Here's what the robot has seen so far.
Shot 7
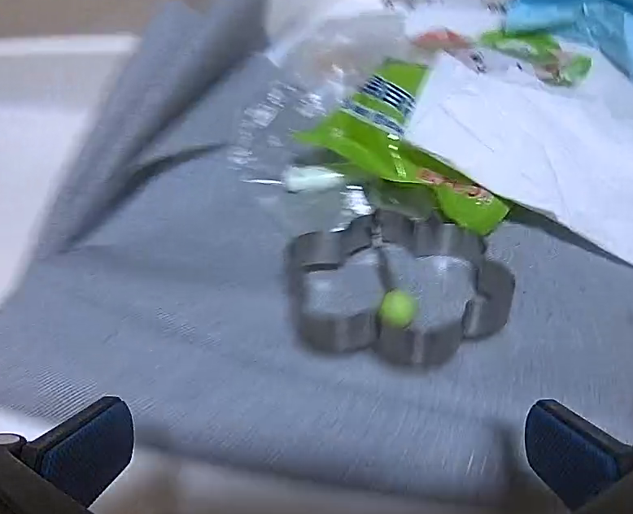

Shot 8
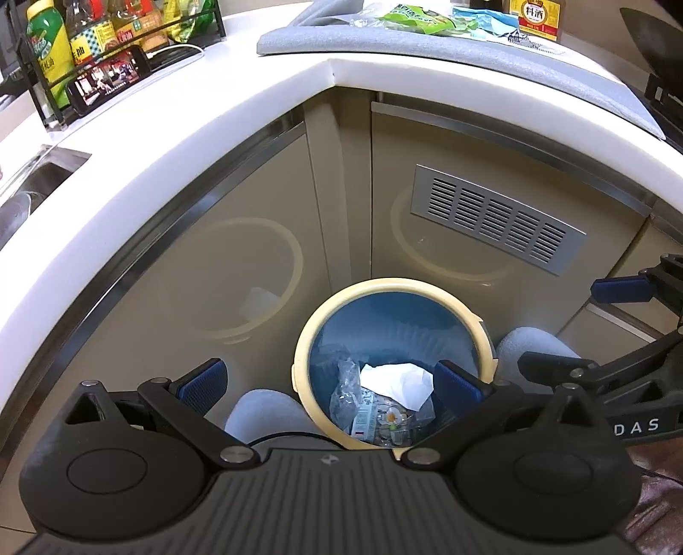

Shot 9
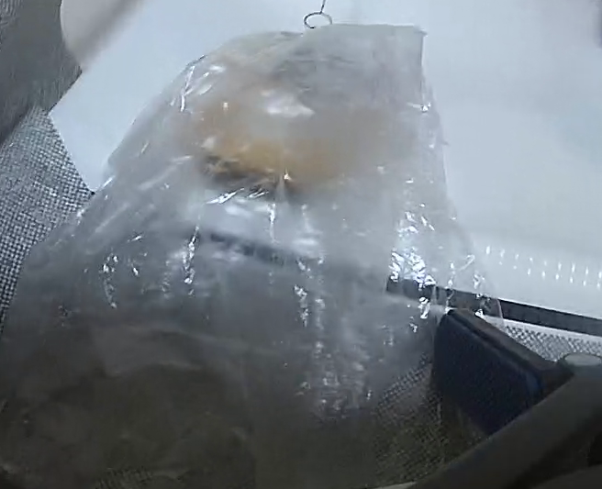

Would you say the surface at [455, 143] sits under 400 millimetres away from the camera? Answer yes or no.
yes

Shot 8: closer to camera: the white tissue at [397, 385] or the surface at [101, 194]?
the surface at [101, 194]

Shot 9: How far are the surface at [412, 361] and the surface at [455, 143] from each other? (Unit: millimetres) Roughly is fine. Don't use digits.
eighty-four millimetres

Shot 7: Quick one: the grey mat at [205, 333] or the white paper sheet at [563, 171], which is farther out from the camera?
the white paper sheet

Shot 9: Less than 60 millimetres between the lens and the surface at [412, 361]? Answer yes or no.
no

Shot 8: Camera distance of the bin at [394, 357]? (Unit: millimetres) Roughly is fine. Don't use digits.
six hundred twenty-nine millimetres

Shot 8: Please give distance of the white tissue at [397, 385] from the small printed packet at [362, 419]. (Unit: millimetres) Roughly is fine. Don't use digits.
ninety-nine millimetres

